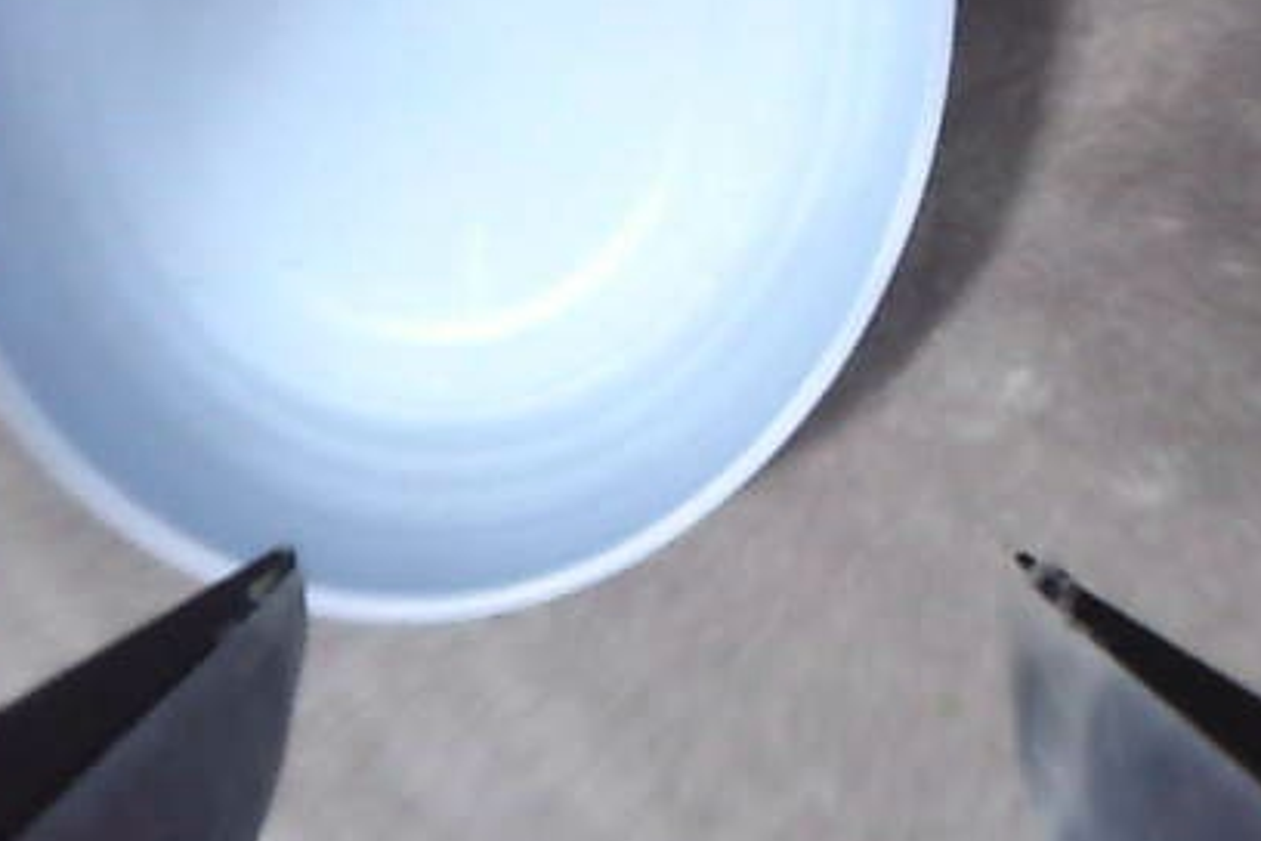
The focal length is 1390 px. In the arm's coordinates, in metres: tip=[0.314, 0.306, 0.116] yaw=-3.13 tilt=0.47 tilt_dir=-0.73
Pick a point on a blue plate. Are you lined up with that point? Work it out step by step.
Blue plate: at (434, 78)
Spot straight below the gripper: (884, 445)
Error right in the image ≈ -0.081 m
Error up in the image ≈ 0.060 m
Image right, in the arm's axes = (cos(yaw), sin(yaw)) = (cos(-3.13), sin(-3.13)) = (-1.000, -0.012)
Image up, in the arm's axes = (-sin(yaw), cos(yaw)) = (0.012, -1.000)
Move = error right · image right + error up · image up = -0.081 · (-1.000, -0.012) + 0.060 · (0.012, -1.000) = (0.082, -0.059) m
New position = tip + move = (0.314, 0.306) + (0.082, -0.059) = (0.396, 0.247) m
Length of the move = √(0.082² + (-0.059)²) = 0.101 m
Lined up (within 0.02 m)? 0.101 ≥ 0.02, so no
